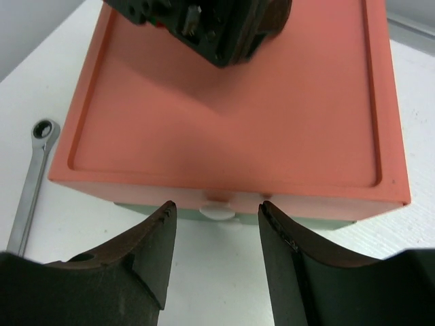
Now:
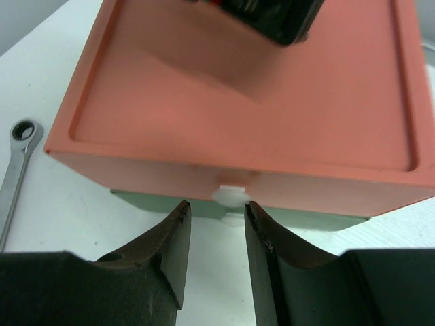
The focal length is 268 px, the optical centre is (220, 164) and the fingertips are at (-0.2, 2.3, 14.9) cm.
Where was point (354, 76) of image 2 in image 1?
[321, 84]
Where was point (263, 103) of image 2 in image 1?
[230, 119]
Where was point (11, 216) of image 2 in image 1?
[33, 206]
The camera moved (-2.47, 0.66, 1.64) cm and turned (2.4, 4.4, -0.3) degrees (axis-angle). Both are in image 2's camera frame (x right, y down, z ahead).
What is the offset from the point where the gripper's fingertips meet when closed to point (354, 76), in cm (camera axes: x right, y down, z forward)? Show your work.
Same point in image 1: (321, 84)
Lens distortion: small
With the camera's turn undone = (321, 84) rotated by (-2.4, -4.4, 0.3) degrees = (297, 98)
Parallax in x = 297 - 354 = -57 px
Pixels from centre = 297 - 220 = 77 px
Depth = (focal length * move right - pixels from centre * move ahead) / parallax = (268 * (-2.47) - 77 * 1.64) / (-57) = (-661.96 - 126.28) / (-57) = -788.24 / (-57) = 13.8 cm
Right of the camera = (x - centre x) * depth / focal length = (354 - 220) * 13.8 / 268 = 6.9 cm
Down from the camera = (y - centre y) * depth / focal length = (76 - 164) * 13.8 / 268 = -4.5 cm
From the fingertips = (right, down, depth) - fingertips = (6.9, -4.5, 13.8) - (-0.2, 2.3, 14.9) = (7.1, -6.8, -1.1) cm
Would closing now pinch that exact spot? no
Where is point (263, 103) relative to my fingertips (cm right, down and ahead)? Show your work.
Same point in image 1: (230, 119)
Lens distortion: small
With the camera's turn undone = (230, 119) rotated by (-2.4, -4.4, 0.3) degrees = (210, 130)
Parallax in x = 210 - 263 = -53 px
Pixels from centre = 210 - 220 = -10 px
Depth = (focal length * move right - pixels from centre * move ahead) / parallax = (268 * (-2.47) - (-10) * 1.64) / (-53) = (-661.96 - (-16.4)) / (-53) = -645.56 / (-53) = 12.2 cm
Right of the camera = (x - centre x) * depth / focal length = (263 - 220) * 12.2 / 268 = 2.0 cm
Down from the camera = (y - centre y) * depth / focal length = (103 - 164) * 12.2 / 268 = -2.8 cm
From the fingertips = (right, down, depth) - fingertips = (2.0, -2.8, 12.2) - (-0.2, 2.3, 14.9) = (2.2, -5.1, -2.7) cm
Would closing now pinch that exact spot? no
